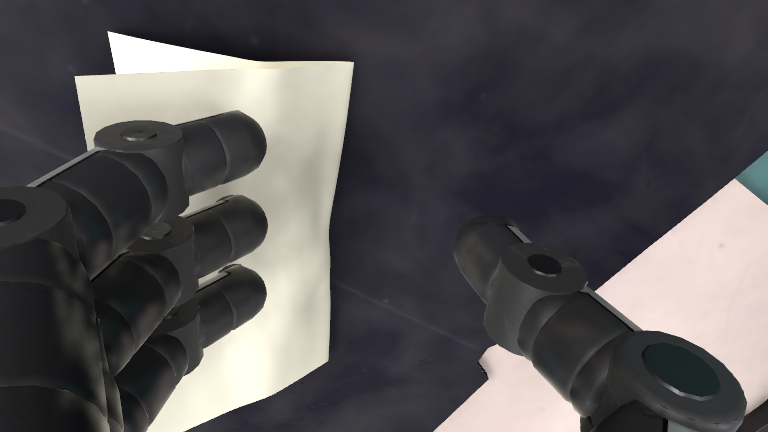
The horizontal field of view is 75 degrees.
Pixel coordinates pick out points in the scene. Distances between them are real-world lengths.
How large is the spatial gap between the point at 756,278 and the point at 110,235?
24.9 cm

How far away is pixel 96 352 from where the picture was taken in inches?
2.36

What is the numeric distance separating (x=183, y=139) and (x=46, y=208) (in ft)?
0.11

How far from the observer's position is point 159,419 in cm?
16.4

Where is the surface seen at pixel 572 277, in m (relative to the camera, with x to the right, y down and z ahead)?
(0.042, 0.014, 0.111)

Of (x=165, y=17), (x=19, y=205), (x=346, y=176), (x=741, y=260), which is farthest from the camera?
(x=741, y=260)

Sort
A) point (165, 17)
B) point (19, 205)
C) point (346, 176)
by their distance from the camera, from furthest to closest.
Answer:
1. point (346, 176)
2. point (165, 17)
3. point (19, 205)

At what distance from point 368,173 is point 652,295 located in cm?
14.0

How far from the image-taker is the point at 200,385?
0.555 ft

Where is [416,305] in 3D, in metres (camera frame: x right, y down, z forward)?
(0.013, 0.037, 0.204)

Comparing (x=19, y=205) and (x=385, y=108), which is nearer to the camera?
(x=19, y=205)

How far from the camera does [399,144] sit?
166 mm

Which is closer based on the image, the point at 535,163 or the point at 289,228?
the point at 289,228

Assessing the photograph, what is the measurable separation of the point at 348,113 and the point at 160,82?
60 mm

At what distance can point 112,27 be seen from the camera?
140 mm

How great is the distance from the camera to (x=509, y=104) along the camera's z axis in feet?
0.53

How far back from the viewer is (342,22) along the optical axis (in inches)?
5.71

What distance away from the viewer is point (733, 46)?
0.16 metres

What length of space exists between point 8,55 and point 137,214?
3.74 inches

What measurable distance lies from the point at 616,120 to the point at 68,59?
172mm

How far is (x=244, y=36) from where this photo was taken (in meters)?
0.14

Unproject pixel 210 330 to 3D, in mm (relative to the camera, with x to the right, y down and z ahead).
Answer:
(-44, 29, 127)
